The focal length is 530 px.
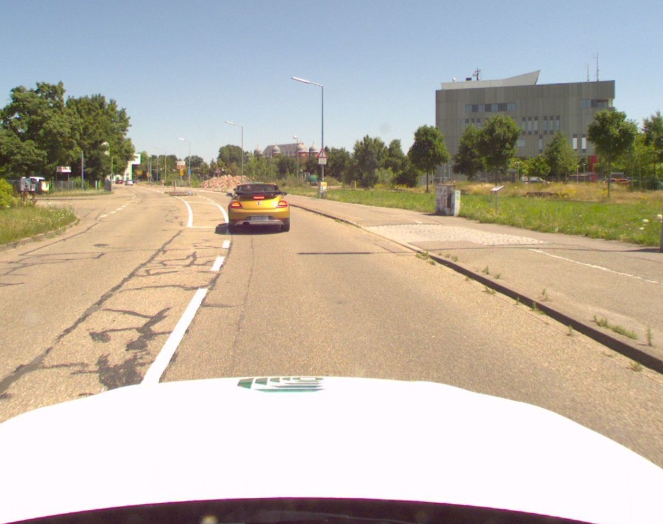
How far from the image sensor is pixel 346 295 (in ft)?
23.5

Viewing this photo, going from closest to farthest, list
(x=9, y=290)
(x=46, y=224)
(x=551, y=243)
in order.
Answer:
(x=9, y=290)
(x=551, y=243)
(x=46, y=224)

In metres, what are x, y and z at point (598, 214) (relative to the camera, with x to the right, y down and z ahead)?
(8.76, -1.66, 18.76)

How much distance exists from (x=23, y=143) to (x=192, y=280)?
41987mm

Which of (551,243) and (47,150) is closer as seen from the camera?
(551,243)

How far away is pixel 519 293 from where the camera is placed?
704 cm

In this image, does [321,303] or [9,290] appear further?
[9,290]

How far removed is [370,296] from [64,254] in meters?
7.71

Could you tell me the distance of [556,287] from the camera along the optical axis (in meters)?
7.28

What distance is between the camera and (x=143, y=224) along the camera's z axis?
733 inches

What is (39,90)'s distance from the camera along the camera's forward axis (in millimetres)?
41587

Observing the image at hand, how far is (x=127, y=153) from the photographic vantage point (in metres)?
73.0

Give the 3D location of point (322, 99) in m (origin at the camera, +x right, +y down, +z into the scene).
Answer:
(-0.83, -11.86, 37.94)

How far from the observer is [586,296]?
6.79 metres

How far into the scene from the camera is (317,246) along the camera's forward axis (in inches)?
476

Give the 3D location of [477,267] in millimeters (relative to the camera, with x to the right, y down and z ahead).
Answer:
(2291, 31, 9001)

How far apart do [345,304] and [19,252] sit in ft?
29.7

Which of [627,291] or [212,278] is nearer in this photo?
[627,291]

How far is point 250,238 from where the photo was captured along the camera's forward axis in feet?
46.0

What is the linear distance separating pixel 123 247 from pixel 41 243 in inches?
120

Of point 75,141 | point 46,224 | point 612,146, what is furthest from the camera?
point 75,141

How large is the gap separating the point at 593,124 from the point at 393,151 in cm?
4527

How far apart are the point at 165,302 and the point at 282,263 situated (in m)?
3.24
